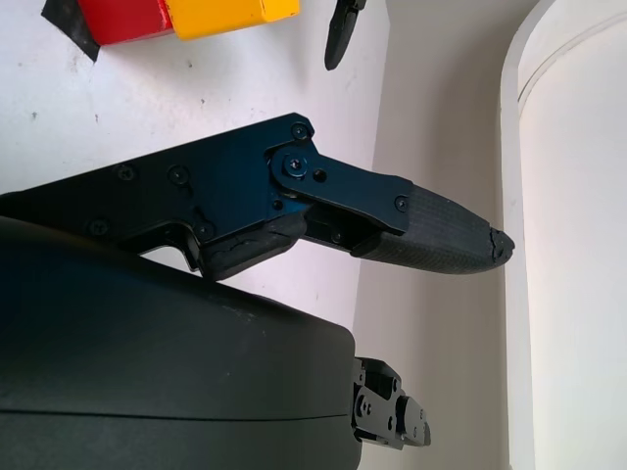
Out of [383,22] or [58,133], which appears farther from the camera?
[383,22]

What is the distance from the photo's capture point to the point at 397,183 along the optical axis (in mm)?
97

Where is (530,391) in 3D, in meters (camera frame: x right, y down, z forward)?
(0.303, 0.226, 0.554)

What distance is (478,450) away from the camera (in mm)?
648

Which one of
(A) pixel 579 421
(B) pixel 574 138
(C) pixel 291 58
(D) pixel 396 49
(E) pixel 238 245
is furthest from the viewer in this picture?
(D) pixel 396 49

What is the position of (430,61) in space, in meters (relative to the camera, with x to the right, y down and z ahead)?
(0.292, -0.471, 1.031)

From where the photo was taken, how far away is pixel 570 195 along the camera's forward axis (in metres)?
0.81

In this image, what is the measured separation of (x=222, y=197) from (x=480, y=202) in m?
0.86

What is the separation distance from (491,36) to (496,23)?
0.04 m

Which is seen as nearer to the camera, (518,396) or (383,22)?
(518,396)

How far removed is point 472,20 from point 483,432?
3.327 ft

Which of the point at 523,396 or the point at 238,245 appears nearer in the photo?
the point at 238,245

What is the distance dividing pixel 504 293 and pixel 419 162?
414mm

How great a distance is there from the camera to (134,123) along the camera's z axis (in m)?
0.23

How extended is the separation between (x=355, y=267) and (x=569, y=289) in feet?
1.38

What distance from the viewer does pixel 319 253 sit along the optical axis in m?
0.53

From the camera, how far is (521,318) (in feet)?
1.98

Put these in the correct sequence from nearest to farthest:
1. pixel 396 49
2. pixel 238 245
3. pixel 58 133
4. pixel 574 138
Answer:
pixel 238 245 → pixel 58 133 → pixel 574 138 → pixel 396 49

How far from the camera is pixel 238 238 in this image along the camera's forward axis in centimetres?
8.5

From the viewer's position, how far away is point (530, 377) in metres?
0.56

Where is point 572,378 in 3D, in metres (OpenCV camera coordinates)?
(0.443, 0.252, 0.674)

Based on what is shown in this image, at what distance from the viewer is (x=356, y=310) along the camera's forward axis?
2.597ft

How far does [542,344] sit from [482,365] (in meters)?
0.12
